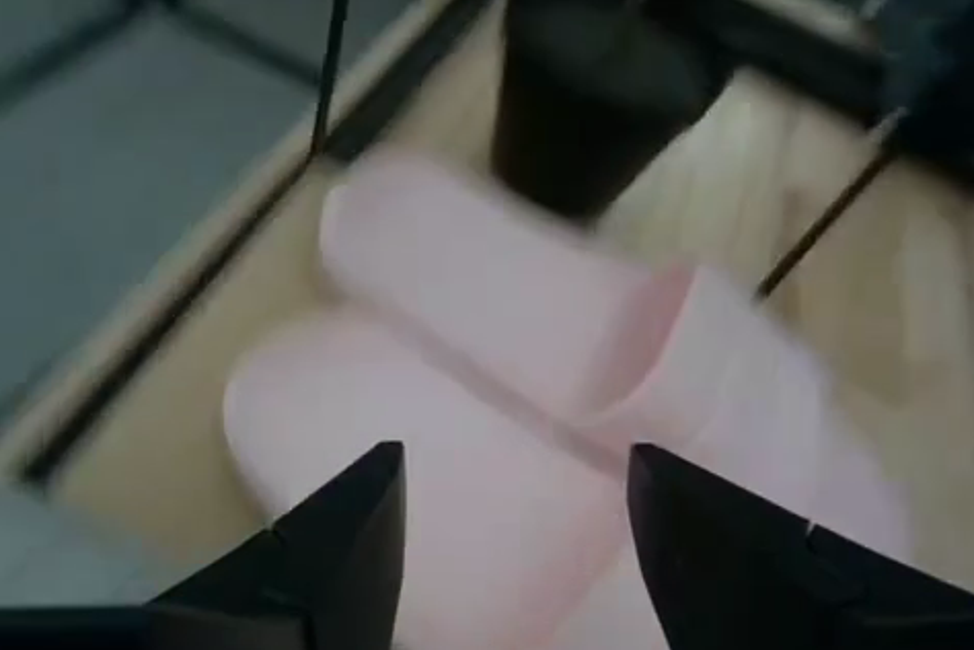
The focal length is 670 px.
Question: The pink slides seen at 578,400 left of the gripper?
Answer: No

Question: gripper pushed 0.082 metres where it points... still short of the pink slides seen at 578,400?
Answer: Yes

